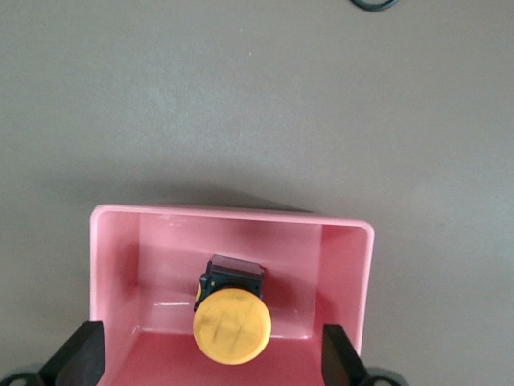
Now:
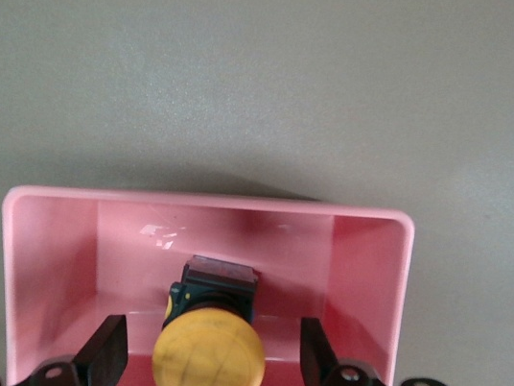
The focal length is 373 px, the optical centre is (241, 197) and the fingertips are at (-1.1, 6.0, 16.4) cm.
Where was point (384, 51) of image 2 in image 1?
[359, 98]
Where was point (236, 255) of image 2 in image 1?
[246, 255]
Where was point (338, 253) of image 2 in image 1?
[324, 252]
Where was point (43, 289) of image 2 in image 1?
[110, 279]
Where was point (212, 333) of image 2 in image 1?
[235, 305]
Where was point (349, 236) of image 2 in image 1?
[332, 240]
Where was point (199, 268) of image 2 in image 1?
[220, 264]
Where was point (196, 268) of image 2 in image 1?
[217, 264]
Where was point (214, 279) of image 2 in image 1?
[231, 272]
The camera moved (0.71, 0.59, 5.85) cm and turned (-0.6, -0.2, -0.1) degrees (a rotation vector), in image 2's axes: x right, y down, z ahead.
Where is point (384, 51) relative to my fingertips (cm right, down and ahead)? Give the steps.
Same point in image 1: (359, 98)
Lens distortion: small
Without the rotation = (359, 98) rotated by (0.6, 0.2, 0.1) degrees = (361, 94)
Shift in y = 94 - 51 = 43 px
Pixels from centre = 94 - 197 = -103 px
Depth = (focal length · move down - pixels from centre · move ahead) / shift = (373 · 0.59 - (-103) · 5.85) / 43 = (220.07 - (-602.55)) / 43 = 822.62 / 43 = 19.1 cm
Right of the camera = (x - centre x) · depth / focal length = (384 - 241) · 19.1 / 373 = 7.3 cm
Down from the camera = (y - centre y) · depth / focal length = (51 - 197) · 19.1 / 373 = -7.5 cm
From the fingertips = (right, down, depth) - fingertips = (7.3, -7.5, 19.1) - (-1.1, 6.0, 16.4) = (8.4, -13.5, 2.7) cm
Between the fingers? no
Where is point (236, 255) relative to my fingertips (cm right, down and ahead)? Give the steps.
Same point in image 1: (246, 255)
Lens distortion: small
Without the rotation = (246, 255) rotated by (0.6, 0.2, 0.1) degrees = (247, 251)
Shift in x = 247 - 236 = 11 px
Pixels from centre = 247 - 241 = 6 px
Depth = (focal length · move right - pixels from centre · move ahead) / shift = (373 · 0.71 - 6 · 5.85) / 11 = (264.83 - 35.1) / 11 = 229.73 / 11 = 20.9 cm
Right of the camera = (x - centre x) · depth / focal length = (236 - 241) · 20.9 / 373 = -0.3 cm
Down from the camera = (y - centre y) · depth / focal length = (255 - 197) · 20.9 / 373 = 3.2 cm
From the fingertips = (right, down, depth) - fingertips = (-0.3, 3.2, 20.9) - (-1.1, 6.0, 16.4) = (0.8, -2.8, 4.5) cm
Between the fingers? no
